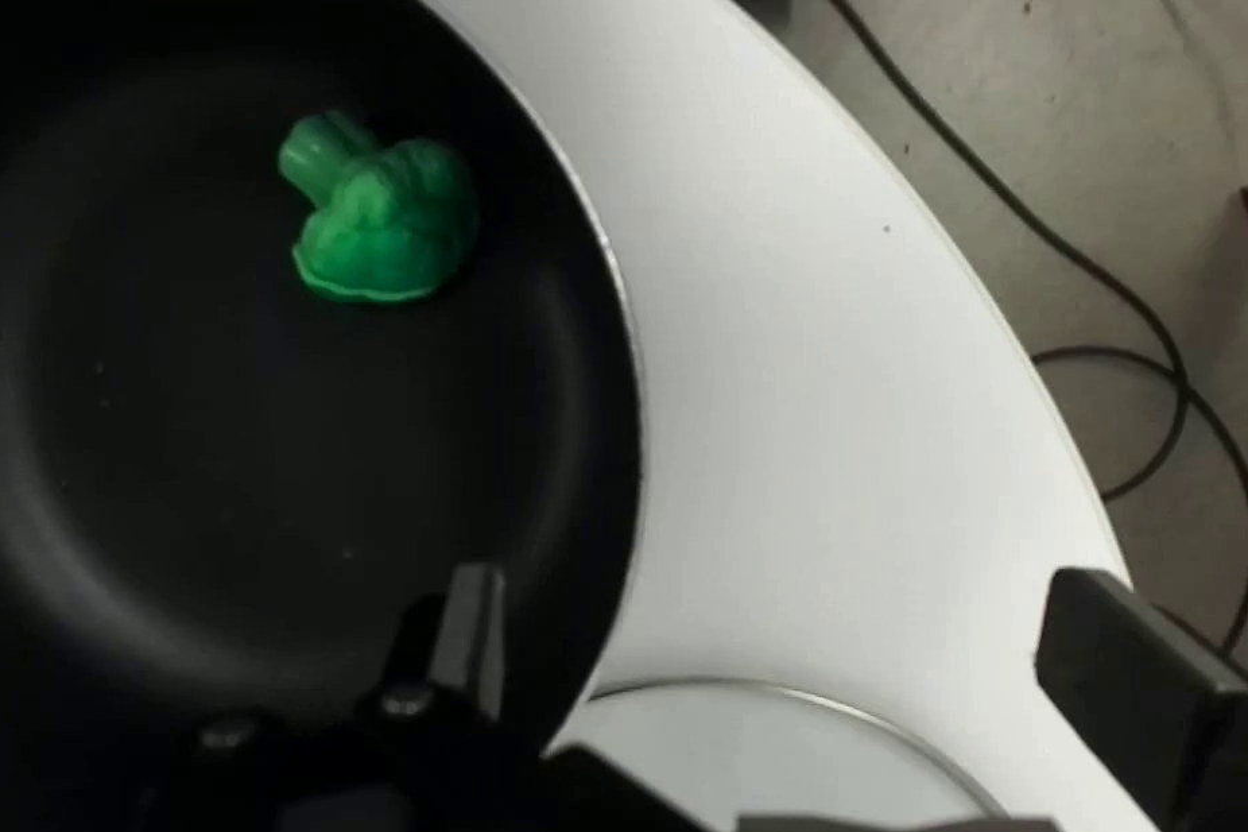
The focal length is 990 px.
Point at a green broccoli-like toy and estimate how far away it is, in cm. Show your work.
Pixel: (386, 231)
Edge pixels: (369, 131), (396, 303)
Apparent size = √((396 − 369)² + (303 − 131)²) = 174 px
True size ≈ 4.9 cm
Distance = focal length × true size / apparent size = 990 × 4.9 / 174 = 27.9 cm
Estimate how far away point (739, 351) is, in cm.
31.6
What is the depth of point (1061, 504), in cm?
31.6
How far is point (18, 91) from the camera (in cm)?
28.7
